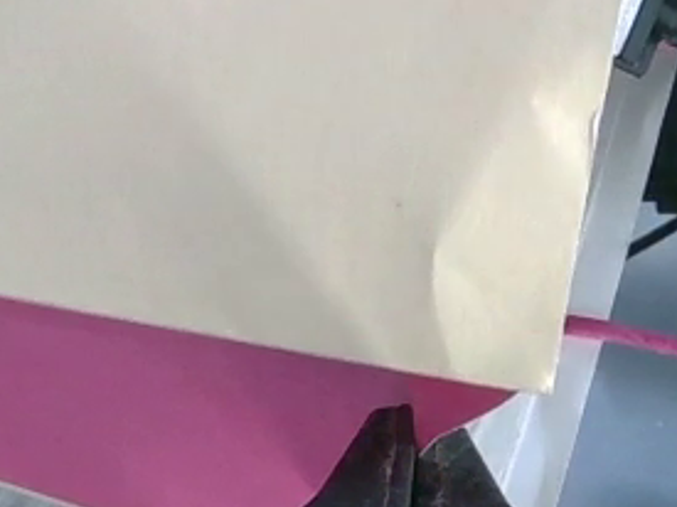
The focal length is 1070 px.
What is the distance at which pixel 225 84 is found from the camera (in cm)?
12.4

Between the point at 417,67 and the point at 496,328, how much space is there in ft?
0.101

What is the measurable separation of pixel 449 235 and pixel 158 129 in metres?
0.037

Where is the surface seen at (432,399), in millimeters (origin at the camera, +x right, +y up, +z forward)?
(12, -18, 131)

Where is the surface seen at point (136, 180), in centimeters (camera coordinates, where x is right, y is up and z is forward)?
(-2.3, 0.8, 12.8)

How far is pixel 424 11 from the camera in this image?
0.122 m

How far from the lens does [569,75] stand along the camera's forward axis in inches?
4.62

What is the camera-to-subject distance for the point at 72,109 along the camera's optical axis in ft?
0.430

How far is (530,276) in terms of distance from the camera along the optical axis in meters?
0.113

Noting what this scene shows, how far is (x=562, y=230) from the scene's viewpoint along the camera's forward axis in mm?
113

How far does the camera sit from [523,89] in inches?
4.61

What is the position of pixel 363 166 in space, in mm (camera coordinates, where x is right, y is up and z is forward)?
(3, 10, 119)

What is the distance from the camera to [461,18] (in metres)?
0.121

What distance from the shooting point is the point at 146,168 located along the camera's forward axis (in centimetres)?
12.7
